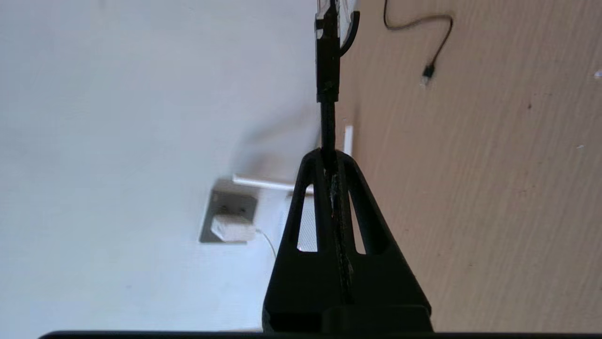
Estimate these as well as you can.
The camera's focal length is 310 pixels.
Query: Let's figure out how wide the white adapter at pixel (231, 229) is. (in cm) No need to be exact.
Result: My estimate is 4 cm.
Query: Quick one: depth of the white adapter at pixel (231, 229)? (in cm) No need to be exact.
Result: I'd say 49 cm.
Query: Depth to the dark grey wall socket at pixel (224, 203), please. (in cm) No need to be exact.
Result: I'd estimate 50 cm.
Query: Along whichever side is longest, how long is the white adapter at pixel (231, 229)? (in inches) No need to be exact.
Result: My estimate is 3 in.
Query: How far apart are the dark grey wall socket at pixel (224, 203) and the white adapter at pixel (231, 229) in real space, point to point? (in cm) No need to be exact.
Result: ~4 cm
